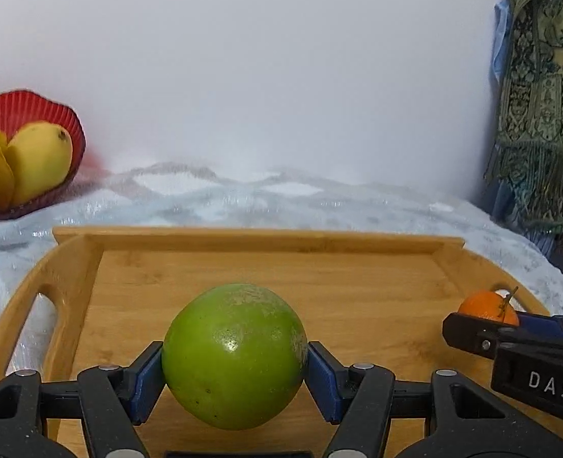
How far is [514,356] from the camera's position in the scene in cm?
13.8

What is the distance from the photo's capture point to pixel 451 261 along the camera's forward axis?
336 mm

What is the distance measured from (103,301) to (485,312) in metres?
0.237

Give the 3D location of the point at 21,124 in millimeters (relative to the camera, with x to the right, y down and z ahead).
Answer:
(-336, -147, 402)

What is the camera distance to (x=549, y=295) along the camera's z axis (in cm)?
35.7

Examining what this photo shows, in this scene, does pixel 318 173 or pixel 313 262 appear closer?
pixel 313 262

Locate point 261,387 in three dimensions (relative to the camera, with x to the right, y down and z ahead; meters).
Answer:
(-0.006, 0.051, 0.115)

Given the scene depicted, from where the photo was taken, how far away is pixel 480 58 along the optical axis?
1.944ft

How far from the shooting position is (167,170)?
519 mm

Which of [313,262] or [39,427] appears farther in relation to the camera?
[313,262]

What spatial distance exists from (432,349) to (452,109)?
543mm

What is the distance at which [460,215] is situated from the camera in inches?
21.24

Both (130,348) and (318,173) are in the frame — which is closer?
(130,348)

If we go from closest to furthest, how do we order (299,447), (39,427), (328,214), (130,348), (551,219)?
(39,427)
(299,447)
(130,348)
(328,214)
(551,219)

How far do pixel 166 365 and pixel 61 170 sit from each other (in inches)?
12.60

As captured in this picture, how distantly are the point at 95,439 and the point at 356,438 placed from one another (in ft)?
0.169

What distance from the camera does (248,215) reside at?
403 mm

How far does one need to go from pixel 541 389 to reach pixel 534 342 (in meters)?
0.023

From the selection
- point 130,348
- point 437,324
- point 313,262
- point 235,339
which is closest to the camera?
point 235,339

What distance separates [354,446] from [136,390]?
0.066 meters

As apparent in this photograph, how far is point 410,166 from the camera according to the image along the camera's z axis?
67.1cm

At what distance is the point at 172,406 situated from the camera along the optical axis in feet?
0.562

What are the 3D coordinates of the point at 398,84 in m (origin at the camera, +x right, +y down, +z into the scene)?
(0.202, -0.245, 0.591)
